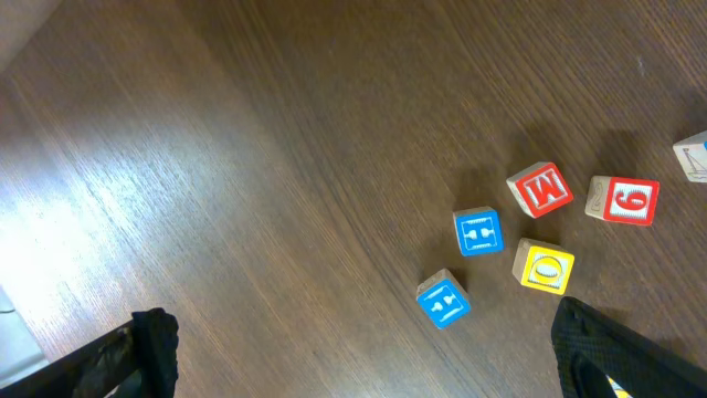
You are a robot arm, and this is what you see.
[request] To push the red numeral cube at (622, 199) toward the blue-faced cube at (477, 224), which side of the red numeral cube at (622, 199) does my hand go on, right or left, from the camera's view?
[reply] right
[request] Going by the picture, should the red numeral cube at (622, 199) be shifted left or right to make it less off-centre?
[reply] left
[request] If the photo were rotated a quarter turn counterclockwise, would the blue-faced cube at (477, 224) end up nearer the bottom or top?
[reply] top
